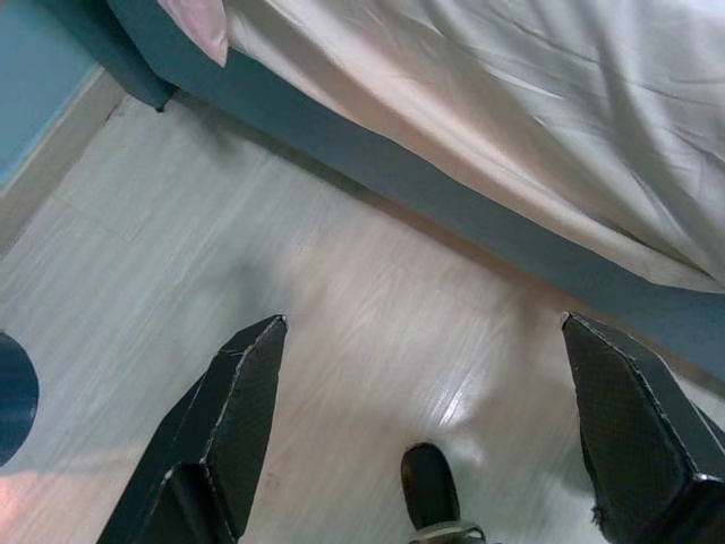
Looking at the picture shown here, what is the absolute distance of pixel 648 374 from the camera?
81mm

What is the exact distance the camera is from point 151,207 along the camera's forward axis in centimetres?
73.7

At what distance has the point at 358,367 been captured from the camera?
0.669 m

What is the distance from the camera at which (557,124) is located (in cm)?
29.9

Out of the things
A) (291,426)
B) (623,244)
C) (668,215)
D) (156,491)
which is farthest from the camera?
(291,426)

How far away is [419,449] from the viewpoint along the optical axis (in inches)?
25.01

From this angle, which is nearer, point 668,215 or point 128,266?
point 668,215

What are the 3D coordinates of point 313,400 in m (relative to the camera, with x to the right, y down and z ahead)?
(-0.084, 0.188, 0.662)

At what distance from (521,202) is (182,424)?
1.147 ft

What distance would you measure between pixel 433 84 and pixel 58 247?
0.687 m

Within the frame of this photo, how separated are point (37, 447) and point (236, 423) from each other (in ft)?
2.549

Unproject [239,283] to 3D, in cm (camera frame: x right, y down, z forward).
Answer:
(-20.3, 2.0, 70.1)

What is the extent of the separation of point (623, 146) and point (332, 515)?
0.584m

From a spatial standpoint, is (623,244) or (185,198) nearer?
(623,244)

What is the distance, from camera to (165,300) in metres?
0.700

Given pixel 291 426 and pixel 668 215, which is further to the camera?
pixel 291 426

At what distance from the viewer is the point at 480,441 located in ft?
2.108

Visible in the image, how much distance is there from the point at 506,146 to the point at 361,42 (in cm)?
13.1

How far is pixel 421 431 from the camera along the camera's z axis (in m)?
0.648

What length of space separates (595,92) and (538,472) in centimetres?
53.9

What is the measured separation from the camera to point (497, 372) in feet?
2.167

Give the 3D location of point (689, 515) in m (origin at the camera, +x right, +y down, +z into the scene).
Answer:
(0.047, 0.036, 0.068)

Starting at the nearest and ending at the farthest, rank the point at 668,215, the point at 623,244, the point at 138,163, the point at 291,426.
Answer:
the point at 668,215
the point at 623,244
the point at 291,426
the point at 138,163
